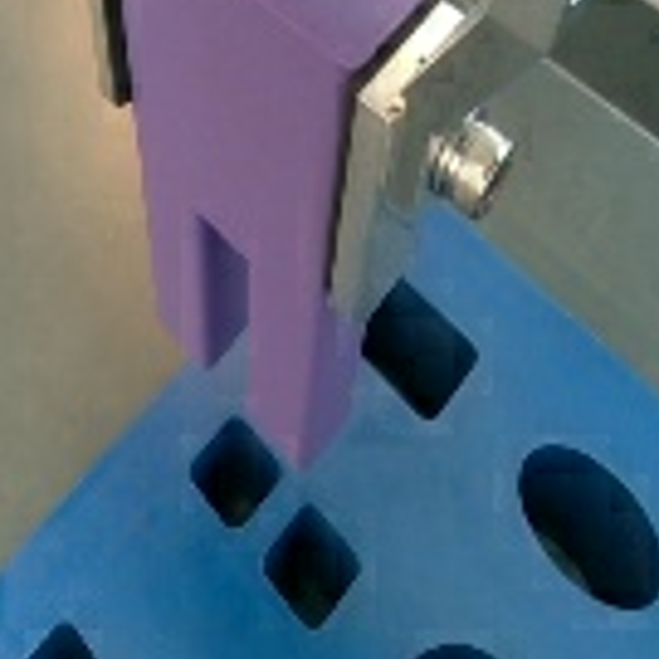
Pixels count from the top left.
Q: At what distance from the camera does point (31, 95) appear? Tell me briefly.
A: Roughly 37.1 centimeters.
Q: How far is point (397, 563) from where the picture was taken? Answer in a sentence.
A: The camera is 23.4 centimeters from point (397, 563).
Q: If I'm looking through this camera, how far away is point (558, 427)? Tell me briefly.
A: Somewhere near 25.7 centimeters.
Q: What depth would a depth sensor at the camera report for point (558, 100)? Tell me briefly.
A: Somewhere near 38.6 centimeters.
Q: distance between point (31, 95) and point (236, 534)? Answer in a sentence.
A: I'd say 23.1 centimeters.
Q: Estimate how far from the lens point (236, 534) is. Tell me briefly.
A: About 23.3 centimeters.
